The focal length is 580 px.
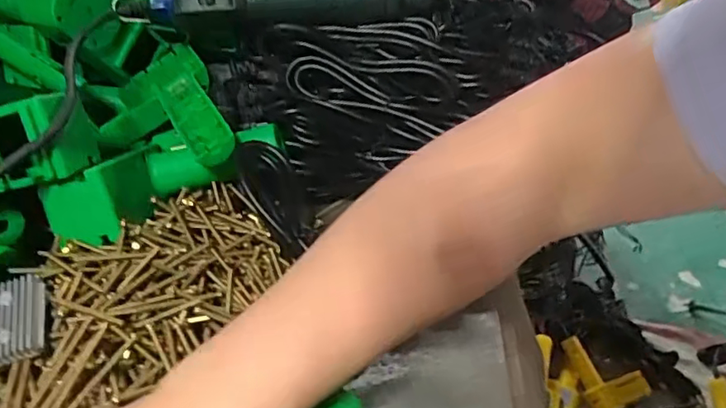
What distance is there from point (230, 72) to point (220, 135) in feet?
0.39

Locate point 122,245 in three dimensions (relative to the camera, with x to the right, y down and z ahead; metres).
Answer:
(-0.156, 0.027, 0.370)

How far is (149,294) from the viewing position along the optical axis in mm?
343

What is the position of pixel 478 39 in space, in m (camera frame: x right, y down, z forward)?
(0.099, -0.142, 0.504)

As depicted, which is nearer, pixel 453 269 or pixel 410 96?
pixel 453 269

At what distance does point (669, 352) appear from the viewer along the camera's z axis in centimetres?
128.7

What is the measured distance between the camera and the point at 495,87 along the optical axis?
48.9cm

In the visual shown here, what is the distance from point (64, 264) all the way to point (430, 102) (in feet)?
0.98

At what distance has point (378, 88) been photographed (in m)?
0.48

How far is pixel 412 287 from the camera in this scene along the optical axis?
0.817 feet

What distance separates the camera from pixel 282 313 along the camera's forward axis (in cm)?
24.3

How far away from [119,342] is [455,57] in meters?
0.34

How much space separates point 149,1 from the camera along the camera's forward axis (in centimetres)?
44.4

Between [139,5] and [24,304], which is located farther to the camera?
[139,5]

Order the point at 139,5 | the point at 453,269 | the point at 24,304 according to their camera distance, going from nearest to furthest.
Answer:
the point at 453,269 < the point at 24,304 < the point at 139,5

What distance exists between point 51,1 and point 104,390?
29.3 centimetres

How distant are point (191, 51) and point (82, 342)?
0.28 metres

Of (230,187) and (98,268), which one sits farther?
(230,187)

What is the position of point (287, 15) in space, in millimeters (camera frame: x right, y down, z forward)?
(-61, -151, 462)

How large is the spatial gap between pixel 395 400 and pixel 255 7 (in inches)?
12.29

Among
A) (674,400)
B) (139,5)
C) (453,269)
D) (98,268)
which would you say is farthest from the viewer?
(674,400)

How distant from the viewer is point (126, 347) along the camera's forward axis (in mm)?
322

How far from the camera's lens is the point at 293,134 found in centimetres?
45.2
